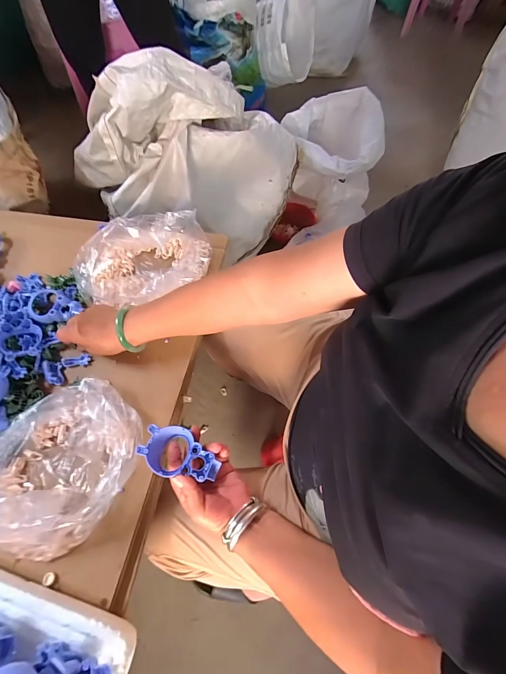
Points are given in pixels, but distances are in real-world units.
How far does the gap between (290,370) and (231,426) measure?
16.77 inches

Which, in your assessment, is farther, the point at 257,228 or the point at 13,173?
the point at 257,228

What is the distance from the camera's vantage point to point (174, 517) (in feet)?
1.406

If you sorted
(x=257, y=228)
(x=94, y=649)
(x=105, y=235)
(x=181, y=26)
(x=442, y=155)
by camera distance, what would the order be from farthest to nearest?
(x=442, y=155), (x=181, y=26), (x=257, y=228), (x=105, y=235), (x=94, y=649)

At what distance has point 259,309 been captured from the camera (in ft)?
1.208

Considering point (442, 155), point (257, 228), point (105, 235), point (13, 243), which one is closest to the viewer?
point (105, 235)

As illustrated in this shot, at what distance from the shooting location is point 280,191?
92.0cm

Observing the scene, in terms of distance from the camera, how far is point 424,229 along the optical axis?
22.4cm

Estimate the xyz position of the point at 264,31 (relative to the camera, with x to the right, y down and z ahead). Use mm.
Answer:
(48, -1222, 1242)

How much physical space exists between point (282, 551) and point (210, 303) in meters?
0.296

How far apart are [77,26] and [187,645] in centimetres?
165.0

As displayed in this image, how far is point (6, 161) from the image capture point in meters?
0.683

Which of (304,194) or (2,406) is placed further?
(304,194)

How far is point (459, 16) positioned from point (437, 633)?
261.4 centimetres

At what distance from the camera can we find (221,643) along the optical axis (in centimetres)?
67.0

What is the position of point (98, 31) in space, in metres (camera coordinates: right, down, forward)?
(-0.490, -0.969, 0.985)

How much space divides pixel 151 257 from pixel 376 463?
51.5cm

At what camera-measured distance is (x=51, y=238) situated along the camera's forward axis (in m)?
0.618

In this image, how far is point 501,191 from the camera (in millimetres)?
193

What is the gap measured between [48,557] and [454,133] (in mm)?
1619

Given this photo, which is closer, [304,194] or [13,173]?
[13,173]

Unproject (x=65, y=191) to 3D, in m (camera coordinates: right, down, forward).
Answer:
(-0.855, -0.662, 1.415)

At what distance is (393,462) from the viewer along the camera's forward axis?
22.6 centimetres
